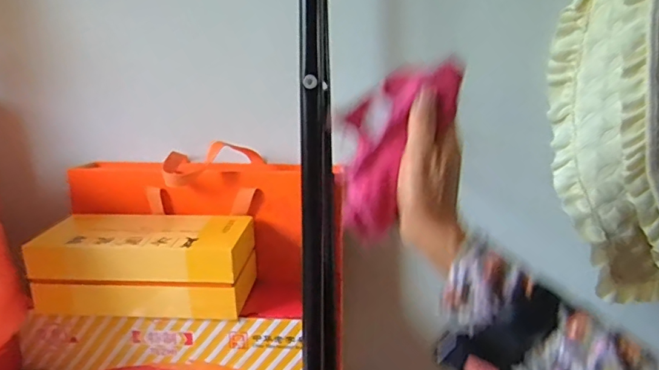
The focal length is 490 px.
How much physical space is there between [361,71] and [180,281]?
1.423 feet

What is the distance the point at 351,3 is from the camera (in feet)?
2.56

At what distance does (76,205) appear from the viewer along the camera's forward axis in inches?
29.55

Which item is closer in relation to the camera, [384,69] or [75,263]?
[75,263]

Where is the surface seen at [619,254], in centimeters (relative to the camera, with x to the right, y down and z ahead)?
(41.7, 10.1, 70.2)

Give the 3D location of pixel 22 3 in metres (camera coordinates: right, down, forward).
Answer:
(-0.517, -0.306, 0.822)

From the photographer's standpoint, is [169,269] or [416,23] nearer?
[169,269]

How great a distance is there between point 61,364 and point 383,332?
502 millimetres

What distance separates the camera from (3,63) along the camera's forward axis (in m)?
0.83

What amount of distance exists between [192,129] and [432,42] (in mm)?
451

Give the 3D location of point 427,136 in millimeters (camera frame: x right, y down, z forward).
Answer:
(75, -37, 372)

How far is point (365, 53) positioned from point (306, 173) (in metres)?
0.45

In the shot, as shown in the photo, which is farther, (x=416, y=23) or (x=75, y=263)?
(x=416, y=23)

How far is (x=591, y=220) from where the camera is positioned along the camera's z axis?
661 millimetres

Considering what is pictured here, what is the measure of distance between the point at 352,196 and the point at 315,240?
0.05 m

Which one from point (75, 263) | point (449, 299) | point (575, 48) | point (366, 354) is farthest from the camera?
point (366, 354)

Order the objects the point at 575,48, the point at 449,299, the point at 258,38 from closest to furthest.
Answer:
the point at 449,299, the point at 575,48, the point at 258,38

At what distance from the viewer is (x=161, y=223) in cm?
71.3

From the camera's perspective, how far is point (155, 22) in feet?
2.68

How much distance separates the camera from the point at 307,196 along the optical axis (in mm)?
408

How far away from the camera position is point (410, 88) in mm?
388

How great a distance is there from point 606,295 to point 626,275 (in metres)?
0.06

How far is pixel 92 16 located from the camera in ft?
2.69
